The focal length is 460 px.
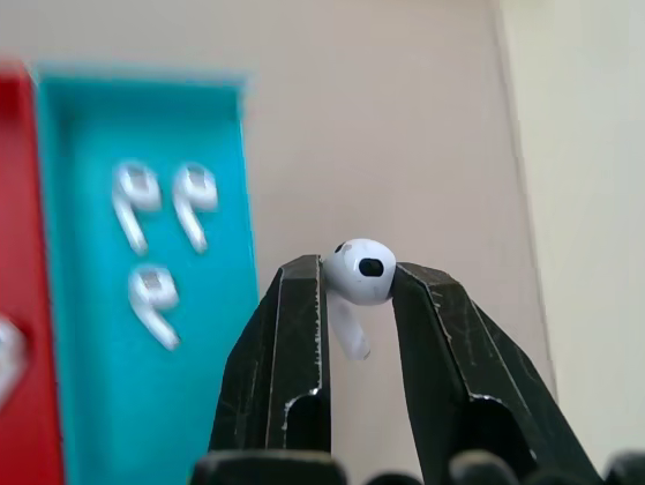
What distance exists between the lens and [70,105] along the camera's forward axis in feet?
0.54

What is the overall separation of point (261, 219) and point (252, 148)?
31 mm

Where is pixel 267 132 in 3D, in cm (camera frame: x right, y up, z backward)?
(-2.4, 4.8, -20.0)

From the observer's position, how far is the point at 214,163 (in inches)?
7.50

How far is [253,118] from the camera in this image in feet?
0.65

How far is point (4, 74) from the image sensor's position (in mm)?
150

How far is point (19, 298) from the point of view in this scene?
0.16m

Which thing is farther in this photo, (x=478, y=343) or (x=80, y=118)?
(x=80, y=118)

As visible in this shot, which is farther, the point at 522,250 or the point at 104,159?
the point at 522,250

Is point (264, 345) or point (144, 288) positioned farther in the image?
point (144, 288)

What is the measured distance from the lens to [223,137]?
0.632 feet

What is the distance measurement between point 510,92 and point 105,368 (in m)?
0.24

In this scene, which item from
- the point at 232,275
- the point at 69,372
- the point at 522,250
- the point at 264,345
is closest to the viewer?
the point at 264,345

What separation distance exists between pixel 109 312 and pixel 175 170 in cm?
6.0

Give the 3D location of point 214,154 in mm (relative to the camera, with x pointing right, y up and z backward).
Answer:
(-45, 37, -191)

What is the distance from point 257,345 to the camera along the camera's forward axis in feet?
0.22

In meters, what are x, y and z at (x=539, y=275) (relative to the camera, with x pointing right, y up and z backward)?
(0.120, -0.018, -0.252)

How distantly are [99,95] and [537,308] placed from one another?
0.23 m

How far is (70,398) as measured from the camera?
5.71 inches

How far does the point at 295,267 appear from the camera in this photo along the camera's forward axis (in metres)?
0.09

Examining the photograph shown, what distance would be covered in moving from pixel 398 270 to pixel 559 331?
0.20 meters

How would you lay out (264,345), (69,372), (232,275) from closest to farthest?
(264,345) < (69,372) < (232,275)

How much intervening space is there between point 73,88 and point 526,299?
0.763ft
